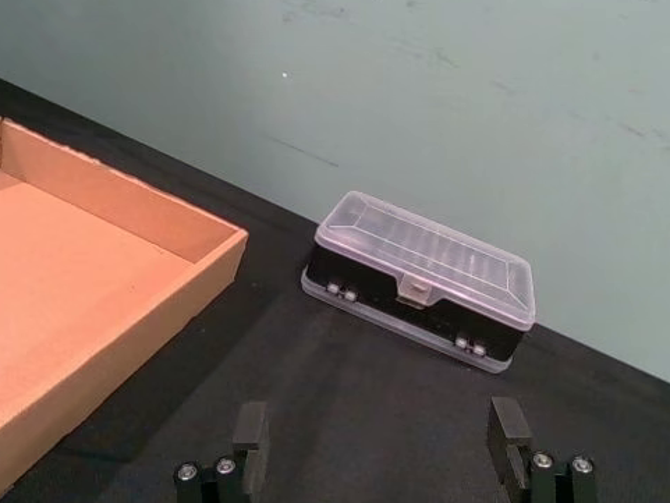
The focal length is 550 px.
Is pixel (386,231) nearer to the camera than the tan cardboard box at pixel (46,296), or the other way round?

the tan cardboard box at pixel (46,296)

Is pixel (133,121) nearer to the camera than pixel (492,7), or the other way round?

pixel (492,7)

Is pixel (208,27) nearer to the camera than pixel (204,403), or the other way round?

pixel (204,403)

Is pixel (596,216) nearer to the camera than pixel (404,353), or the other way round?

pixel (404,353)

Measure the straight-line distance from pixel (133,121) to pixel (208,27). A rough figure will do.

202 millimetres

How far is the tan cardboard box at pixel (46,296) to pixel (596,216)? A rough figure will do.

591 millimetres

